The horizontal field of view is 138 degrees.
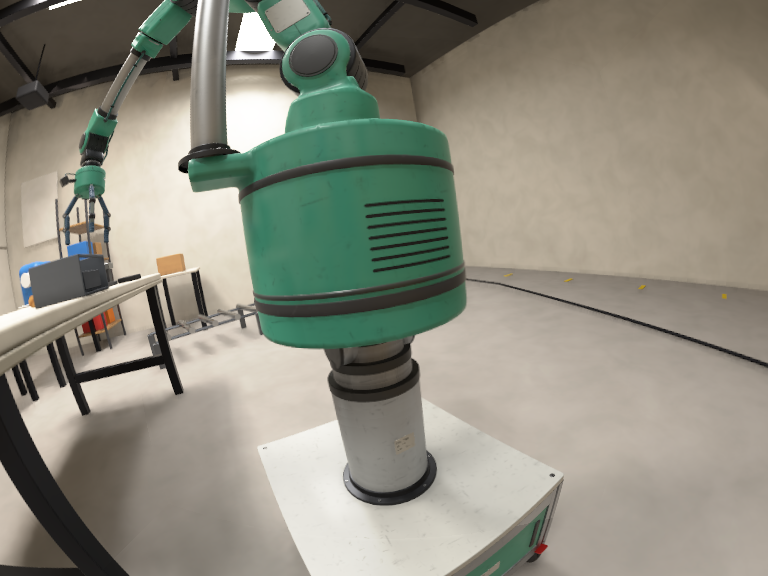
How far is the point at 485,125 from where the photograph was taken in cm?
448.7

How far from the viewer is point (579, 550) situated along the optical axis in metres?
0.504

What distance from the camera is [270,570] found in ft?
1.901

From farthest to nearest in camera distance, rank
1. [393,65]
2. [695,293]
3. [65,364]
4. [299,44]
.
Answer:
[393,65]
[695,293]
[65,364]
[299,44]

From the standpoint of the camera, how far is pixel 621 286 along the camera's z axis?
276.6 cm

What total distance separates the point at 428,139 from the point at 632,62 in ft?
13.715

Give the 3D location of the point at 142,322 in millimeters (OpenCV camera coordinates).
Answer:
(-3483, 498, 3674)

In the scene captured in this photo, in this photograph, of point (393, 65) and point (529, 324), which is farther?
point (393, 65)

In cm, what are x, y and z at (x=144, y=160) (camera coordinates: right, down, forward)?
(-345.8, -184.1, 344.4)

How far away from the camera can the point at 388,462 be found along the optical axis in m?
0.498

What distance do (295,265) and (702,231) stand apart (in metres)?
3.989

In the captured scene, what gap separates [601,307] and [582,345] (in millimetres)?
877

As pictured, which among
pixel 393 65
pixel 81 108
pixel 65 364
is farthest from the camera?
pixel 393 65

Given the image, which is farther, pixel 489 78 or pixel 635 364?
pixel 489 78

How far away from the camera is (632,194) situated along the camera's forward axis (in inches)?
111.69

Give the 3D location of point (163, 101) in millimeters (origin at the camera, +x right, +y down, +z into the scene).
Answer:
(-3322, -2810, 3423)

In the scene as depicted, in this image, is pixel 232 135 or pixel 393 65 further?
pixel 393 65

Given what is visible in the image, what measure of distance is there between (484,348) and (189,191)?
433.3cm

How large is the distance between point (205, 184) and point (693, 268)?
413.8 cm

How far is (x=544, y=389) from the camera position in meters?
1.329

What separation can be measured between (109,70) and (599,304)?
6375 mm

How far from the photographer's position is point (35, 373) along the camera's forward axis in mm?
1994

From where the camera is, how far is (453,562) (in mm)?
351
